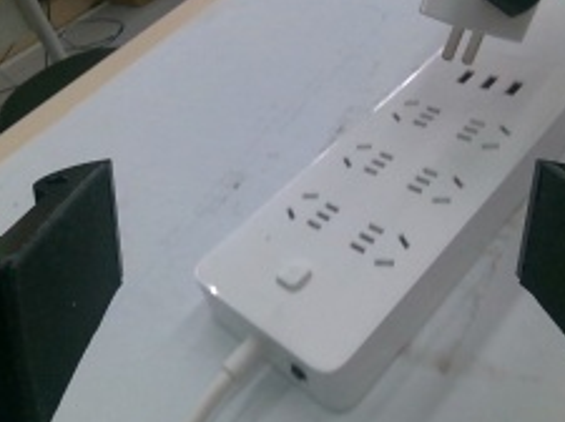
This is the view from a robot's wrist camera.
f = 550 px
The depth of the power strip at x=327, y=280 is 22.0 cm.
In reality, the power strip at x=327, y=280 is 9.3 cm wide.
